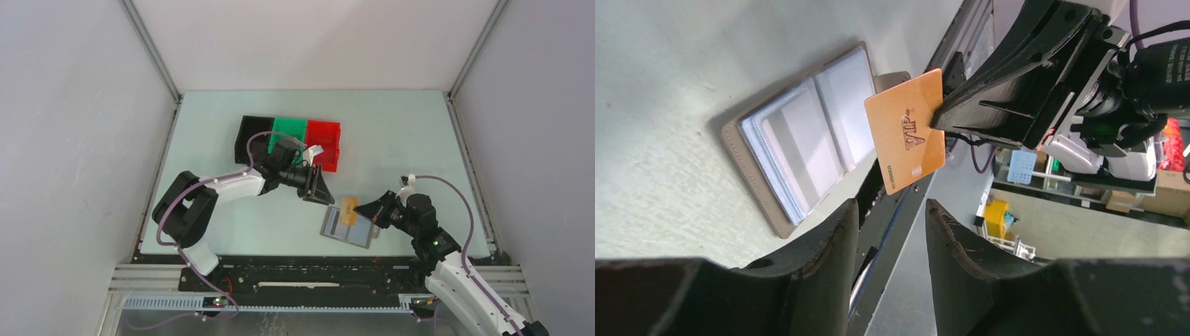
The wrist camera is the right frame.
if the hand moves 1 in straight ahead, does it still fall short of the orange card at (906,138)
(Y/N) Y
